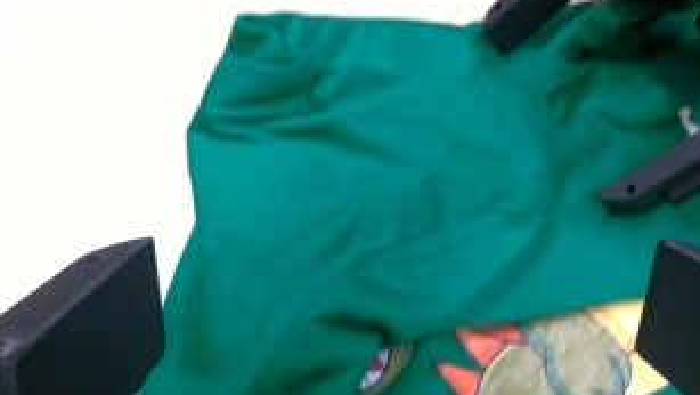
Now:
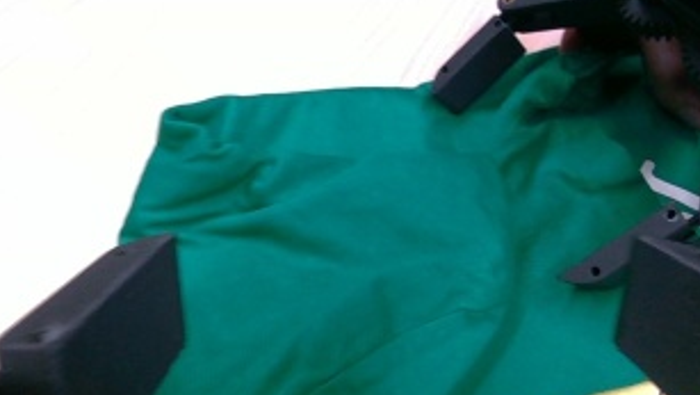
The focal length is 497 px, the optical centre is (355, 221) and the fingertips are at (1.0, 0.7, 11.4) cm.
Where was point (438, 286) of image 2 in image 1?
[484, 186]
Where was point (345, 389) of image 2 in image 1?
[400, 261]
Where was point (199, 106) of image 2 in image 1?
[268, 18]
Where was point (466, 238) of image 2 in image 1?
[512, 149]
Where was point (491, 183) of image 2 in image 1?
[537, 105]
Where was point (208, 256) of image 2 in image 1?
[273, 151]
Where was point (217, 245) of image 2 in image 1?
[280, 143]
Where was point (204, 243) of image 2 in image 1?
[268, 140]
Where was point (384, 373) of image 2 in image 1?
[434, 253]
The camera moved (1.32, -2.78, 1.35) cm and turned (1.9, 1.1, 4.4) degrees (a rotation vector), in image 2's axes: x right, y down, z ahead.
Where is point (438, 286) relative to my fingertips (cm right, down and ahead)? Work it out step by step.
Same point in image 1: (484, 186)
Lens distortion: small
Corrected for the turn = (484, 186) rotated by (-1.9, -1.1, -4.4) degrees = (471, 193)
Shift in y = 193 − 286 = -93 px
Pixels from centre = 193 − 221 = -28 px
Depth = (focal length × move down − pixels from centre × move ahead) ÷ shift = (497 × (-2.78) − (-28) × 1.35) ÷ (-93) = (-1381.66 − (-37.8)) ÷ (-93) = -1343.86 ÷ (-93) = 14.5 cm
Right of the camera = (x − centre x) × depth ÷ focal length = (438 − 355) × 14.5 ÷ 497 = 2.4 cm
Down from the camera = (y − centre y) × depth ÷ focal length = (286 − 221) × 14.5 ÷ 497 = 1.9 cm
Offset = (right, down, depth) − fingertips = (2.4, 1.9, 14.5) − (1.0, 0.7, 11.4) = (1.4, 1.2, 3.1) cm
Would closing now pinch that exact spot? no
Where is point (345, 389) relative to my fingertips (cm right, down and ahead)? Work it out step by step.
Same point in image 1: (400, 261)
Lens distortion: small
Corrected for the turn = (400, 261) rotated by (-1.9, -1.1, -4.4) degrees = (394, 274)
Shift in y = 274 − 389 = -115 px
Pixels from centre = 274 − 221 = 53 px
Depth = (focal length × move down − pixels from centre × move ahead) ÷ shift = (497 × (-2.78) − 53 × 1.35) ÷ (-115) = (-1381.66 − 71.55) ÷ (-115) = -1453.21 ÷ (-115) = 12.6 cm
Right of the camera = (x − centre x) × depth ÷ focal length = (345 − 355) × 12.6 ÷ 497 = -0.3 cm
Down from the camera = (y − centre y) × depth ÷ focal length = (389 − 221) × 12.6 ÷ 497 = 4.3 cm
Offset = (right, down, depth) − fingertips = (-0.3, 4.3, 12.6) − (1.0, 0.7, 11.4) = (-1.3, 3.6, 1.2) cm
Would closing now pinch that exact spot? no
